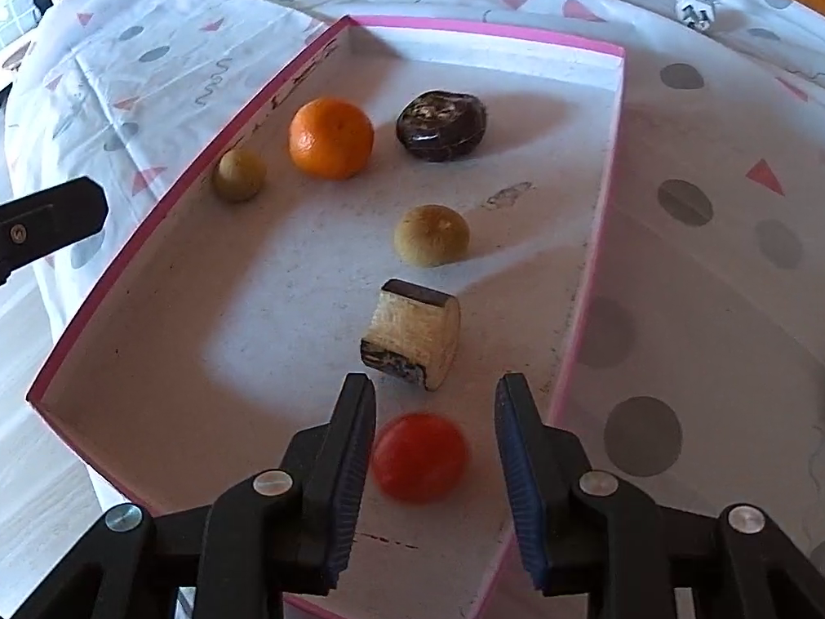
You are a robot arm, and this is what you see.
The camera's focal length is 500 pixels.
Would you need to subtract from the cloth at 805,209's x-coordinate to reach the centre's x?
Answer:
Yes
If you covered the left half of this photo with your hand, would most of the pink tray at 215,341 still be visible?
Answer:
No
